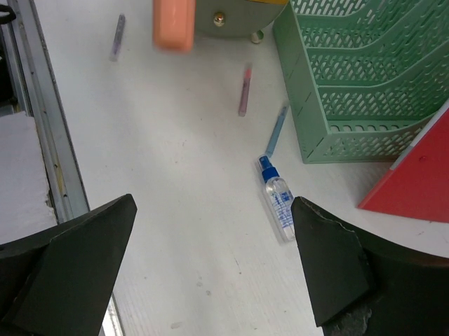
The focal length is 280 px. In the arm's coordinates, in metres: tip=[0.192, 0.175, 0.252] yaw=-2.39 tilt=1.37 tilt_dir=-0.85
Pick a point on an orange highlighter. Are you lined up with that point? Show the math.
Orange highlighter: pixel (173, 15)
Spot straight below the gripper: (196, 268)
Error right in the image: about -0.028 m
Error up in the image: about 0.082 m
Image right, in the arm's axes = (cos(yaw), sin(yaw)) = (cos(-2.39), sin(-2.39)) = (-0.731, -0.683)
Image up, in the arm's axes = (-sin(yaw), cos(yaw)) = (0.683, -0.731)
Move = error right * image right + error up * image up = -0.028 * (-0.731, -0.683) + 0.082 * (0.683, -0.731) = (0.076, -0.041) m
Target = tip + move = (0.192, 0.175) + (0.076, -0.041) = (0.268, 0.134) m
Distance to move = sqrt(0.076^2 + (-0.041)^2) = 0.086 m
Lined up (within 0.02 m)? 0.086 >= 0.02, so no
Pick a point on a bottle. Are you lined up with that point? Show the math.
Bottle: pixel (278, 194)
Spot straight below the gripper: (196, 268)
Error right in the image: about 0.108 m
Error up in the image: about 0.098 m
Image right, in the arm's axes = (cos(yaw), sin(yaw)) = (cos(-2.39), sin(-2.39)) = (-0.731, -0.683)
Image up, in the arm's axes = (-sin(yaw), cos(yaw)) = (0.683, -0.731)
Move = error right * image right + error up * image up = 0.108 * (-0.731, -0.683) + 0.098 * (0.683, -0.731) = (-0.012, -0.145) m
Target = tip + move = (0.192, 0.175) + (-0.012, -0.145) = (0.180, 0.030) m
Distance to move = sqrt((-0.012)^2 + (-0.145)^2) = 0.145 m
Lined up (within 0.02 m)? 0.145 >= 0.02, so no
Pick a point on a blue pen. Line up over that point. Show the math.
Blue pen: pixel (275, 136)
Spot straight below the gripper: (196, 268)
Error right in the image: about 0.118 m
Error up in the image: about 0.208 m
Image right, in the arm's axes = (cos(yaw), sin(yaw)) = (cos(-2.39), sin(-2.39)) = (-0.731, -0.683)
Image up, in the arm's axes = (-sin(yaw), cos(yaw)) = (0.683, -0.731)
Move = error right * image right + error up * image up = 0.118 * (-0.731, -0.683) + 0.208 * (0.683, -0.731) = (0.056, -0.233) m
Target = tip + move = (0.192, 0.175) + (0.056, -0.233) = (0.248, -0.058) m
Distance to move = sqrt(0.056^2 + (-0.233)^2) = 0.240 m
Lined up before moving (within 0.02 m)? 0.240 >= 0.02, so no
